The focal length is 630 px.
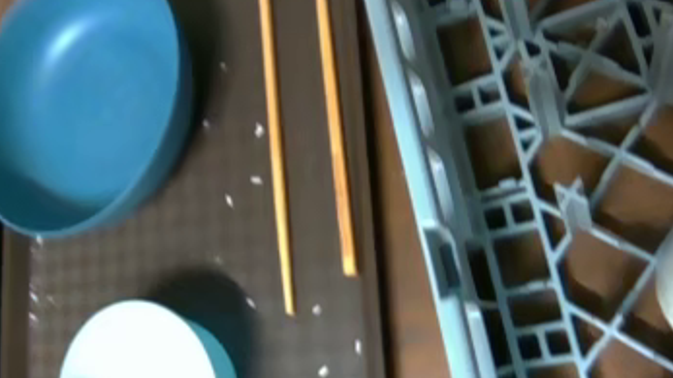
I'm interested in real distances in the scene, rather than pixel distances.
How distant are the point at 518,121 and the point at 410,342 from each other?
0.132 m

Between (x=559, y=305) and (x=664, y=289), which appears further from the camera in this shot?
(x=559, y=305)

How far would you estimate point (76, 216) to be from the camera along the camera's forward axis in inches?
17.44

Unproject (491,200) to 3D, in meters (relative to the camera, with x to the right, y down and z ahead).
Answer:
(0.079, 0.006, 0.335)

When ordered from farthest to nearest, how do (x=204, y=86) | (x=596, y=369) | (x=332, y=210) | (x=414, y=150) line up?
(x=204, y=86)
(x=332, y=210)
(x=596, y=369)
(x=414, y=150)

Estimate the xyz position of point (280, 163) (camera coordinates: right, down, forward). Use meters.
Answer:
(-0.036, -0.016, 0.399)

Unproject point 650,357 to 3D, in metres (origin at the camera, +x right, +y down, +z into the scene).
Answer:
(0.143, 0.077, 0.297)

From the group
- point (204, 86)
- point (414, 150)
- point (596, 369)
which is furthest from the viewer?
point (204, 86)

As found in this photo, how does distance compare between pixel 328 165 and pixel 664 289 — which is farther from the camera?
pixel 328 165

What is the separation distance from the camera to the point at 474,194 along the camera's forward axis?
331 millimetres

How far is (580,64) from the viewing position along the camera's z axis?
332 mm

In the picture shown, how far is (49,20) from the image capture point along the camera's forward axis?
18.42 inches

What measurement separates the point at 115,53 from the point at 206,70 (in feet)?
0.269

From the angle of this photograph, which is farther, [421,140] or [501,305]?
[501,305]

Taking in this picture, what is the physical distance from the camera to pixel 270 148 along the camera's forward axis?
40.7cm

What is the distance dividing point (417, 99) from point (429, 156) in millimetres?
31

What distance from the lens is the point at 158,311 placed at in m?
0.369

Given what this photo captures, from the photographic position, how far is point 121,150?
0.451 metres

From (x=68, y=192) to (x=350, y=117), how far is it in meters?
0.224

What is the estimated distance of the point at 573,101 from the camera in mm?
340

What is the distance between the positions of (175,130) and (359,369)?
18.9 cm

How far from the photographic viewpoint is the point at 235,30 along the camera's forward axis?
1.432 ft

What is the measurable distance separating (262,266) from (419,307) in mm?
102
